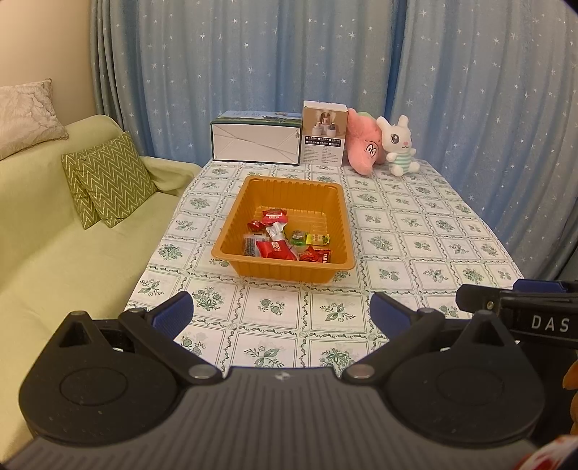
The spot at pixel 163,167 sits 1274 mm from the camera.
Looking through the camera, the spot at pixel 373,231 is about 567 mm away.
From the spot at pixel 385,126 to the spot at pixel 178,36 it is 1053 mm.
Out of the spot at pixel 378,207 and the spot at pixel 258,98, closest to the camera is the spot at pixel 378,207.
